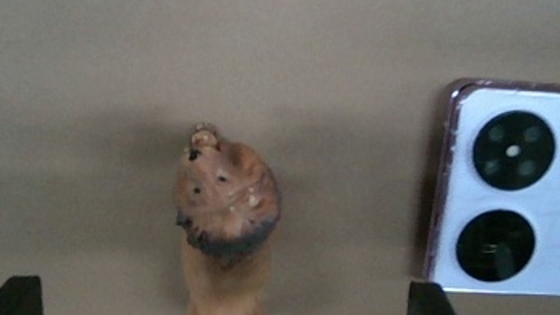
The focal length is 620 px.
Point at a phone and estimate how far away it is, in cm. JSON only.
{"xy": [540, 165], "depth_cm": 23.6}
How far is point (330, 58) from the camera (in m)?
0.24
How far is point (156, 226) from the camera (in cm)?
25.4
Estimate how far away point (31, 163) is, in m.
0.25
